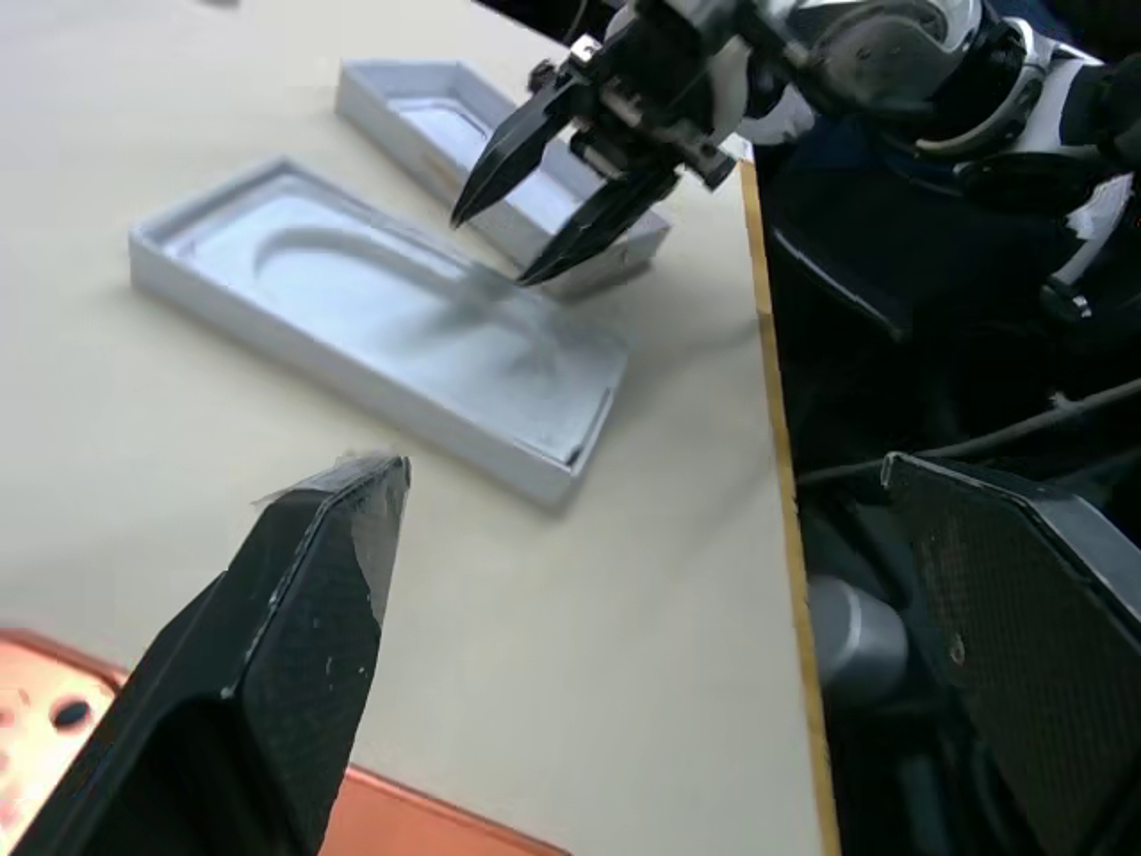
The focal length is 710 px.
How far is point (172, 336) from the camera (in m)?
0.213
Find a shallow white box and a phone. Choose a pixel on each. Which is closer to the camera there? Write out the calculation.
Shallow white box: pixel (469, 361), depth ≈ 26.8 cm
Phone: pixel (57, 691), depth ≈ 14.1 cm
Depths: 14.1 < 26.8
Closer to the camera: phone
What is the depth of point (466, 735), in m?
0.177
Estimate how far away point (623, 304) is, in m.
0.331
